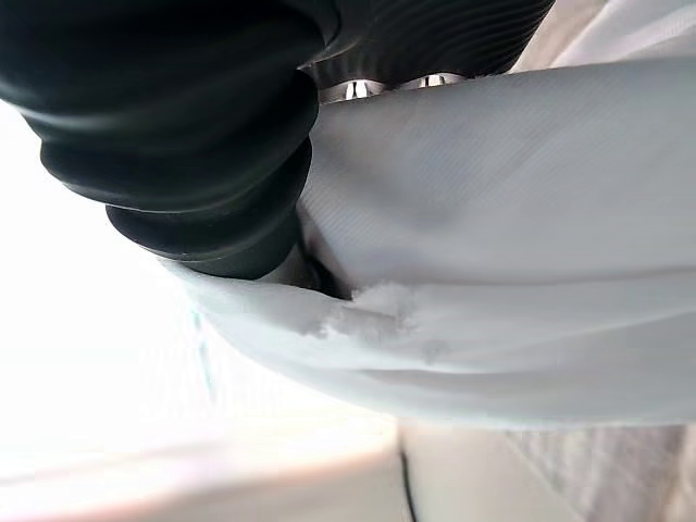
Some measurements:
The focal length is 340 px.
Depth estimate for the point at x=196, y=236, please.
Roughly 2.5 inches.
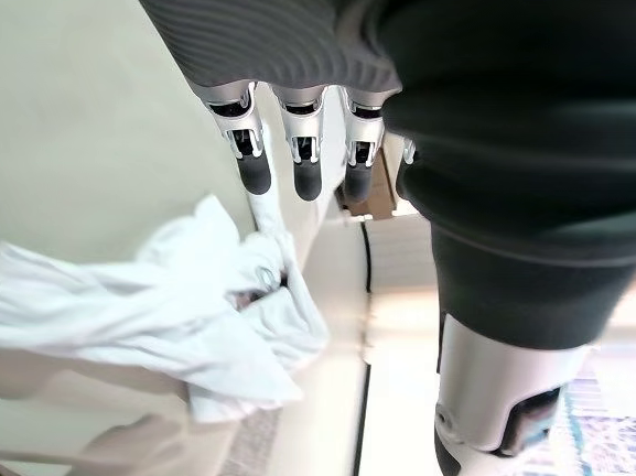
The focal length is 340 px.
Depth estimate for the point at x=218, y=63, please.
Roughly 3.5 inches.
